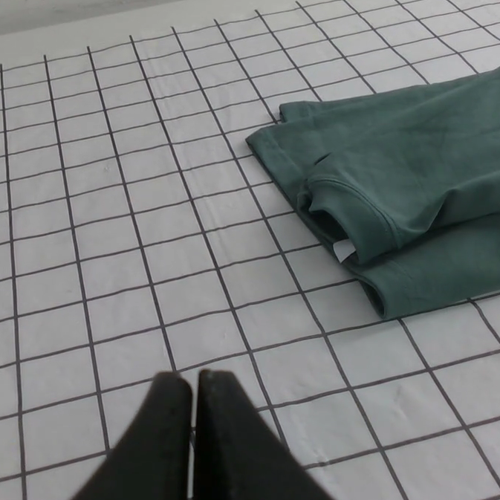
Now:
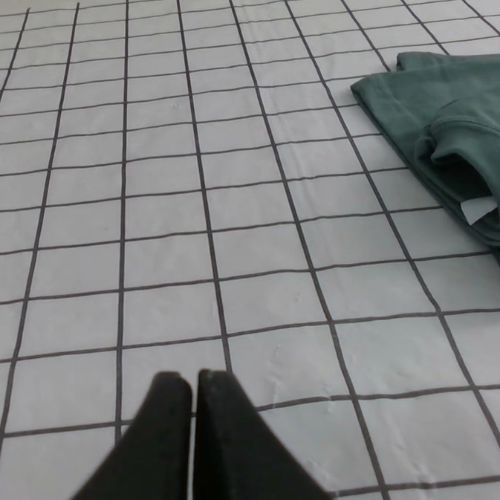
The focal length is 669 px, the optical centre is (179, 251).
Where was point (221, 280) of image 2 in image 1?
[166, 326]
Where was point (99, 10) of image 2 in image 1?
[21, 71]
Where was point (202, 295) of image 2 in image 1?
[153, 340]
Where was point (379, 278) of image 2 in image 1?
[281, 311]
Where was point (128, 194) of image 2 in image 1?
[82, 257]
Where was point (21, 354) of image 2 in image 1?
[24, 408]
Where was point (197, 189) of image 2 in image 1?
[136, 247]
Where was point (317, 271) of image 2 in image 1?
[236, 310]
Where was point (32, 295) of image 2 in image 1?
[22, 357]
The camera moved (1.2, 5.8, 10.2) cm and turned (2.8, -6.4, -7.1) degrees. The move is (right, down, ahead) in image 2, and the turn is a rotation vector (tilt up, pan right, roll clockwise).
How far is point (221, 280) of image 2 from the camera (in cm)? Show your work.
Same point in image 1: (166, 326)
Lens distortion: small
With the camera's turn undone = (166, 326) rotated by (-2.8, 6.4, 7.1) degrees = (230, 362)
Parallax in y = 362 - 280 = 82 px
Pixels from centre = 362 - 251 = 111 px
Depth = (focal length * move down - pixels from centre * move ahead) / parallax = (669 * 5.8 - 111 * 10.2) / 82 = (3880.2 - 1132.2) / 82 = 2748 / 82 = 33.5 cm
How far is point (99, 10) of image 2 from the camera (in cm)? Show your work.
Same point in image 1: (21, 71)
Lens distortion: small
With the camera's turn undone = (21, 71) rotated by (-2.8, 6.4, 7.1) degrees = (120, 95)
Parallax in y = 95 - 10 = 85 px
Pixels from centre = 95 - 251 = -156 px
Depth = (focal length * move down - pixels from centre * move ahead) / parallax = (669 * 5.8 - (-156) * 10.2) / 85 = (3880.2 - (-1591.2)) / 85 = 5471.4 / 85 = 64.4 cm
